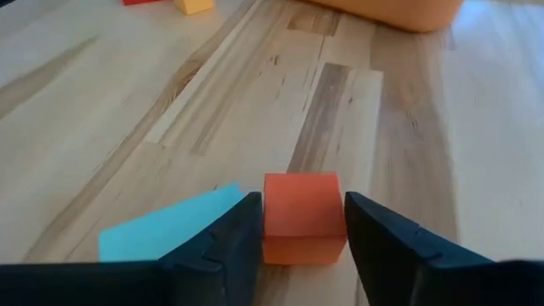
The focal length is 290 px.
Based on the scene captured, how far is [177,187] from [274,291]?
71 millimetres

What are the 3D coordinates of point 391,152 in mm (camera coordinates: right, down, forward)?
(69, 0, 162)

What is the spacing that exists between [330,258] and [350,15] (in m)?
0.238

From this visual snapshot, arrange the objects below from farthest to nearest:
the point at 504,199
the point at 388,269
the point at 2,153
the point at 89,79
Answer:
1. the point at 89,79
2. the point at 2,153
3. the point at 504,199
4. the point at 388,269

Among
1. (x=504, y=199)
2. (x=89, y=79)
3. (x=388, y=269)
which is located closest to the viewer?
(x=388, y=269)

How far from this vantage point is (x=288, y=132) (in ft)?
0.569

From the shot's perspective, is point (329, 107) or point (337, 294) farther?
point (329, 107)

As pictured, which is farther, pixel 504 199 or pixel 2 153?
pixel 2 153

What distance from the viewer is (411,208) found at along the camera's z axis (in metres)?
0.139

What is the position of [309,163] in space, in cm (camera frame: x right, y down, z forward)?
(2.1, 0.6, 15.8)

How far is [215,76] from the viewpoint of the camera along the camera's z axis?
0.688 feet

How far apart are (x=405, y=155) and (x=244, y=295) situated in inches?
4.90

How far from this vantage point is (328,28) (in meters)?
0.254

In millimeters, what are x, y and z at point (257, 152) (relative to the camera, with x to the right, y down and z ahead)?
(-8, 0, 164)

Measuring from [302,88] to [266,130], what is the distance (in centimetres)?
4.8

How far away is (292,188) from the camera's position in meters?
0.116

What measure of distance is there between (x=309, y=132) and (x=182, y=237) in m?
0.095

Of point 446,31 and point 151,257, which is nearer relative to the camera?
point 151,257

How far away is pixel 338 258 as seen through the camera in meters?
0.124

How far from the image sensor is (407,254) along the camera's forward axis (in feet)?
0.204

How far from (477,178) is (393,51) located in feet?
0.413

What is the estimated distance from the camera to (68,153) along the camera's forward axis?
16.4cm

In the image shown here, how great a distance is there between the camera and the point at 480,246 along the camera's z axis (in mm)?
126
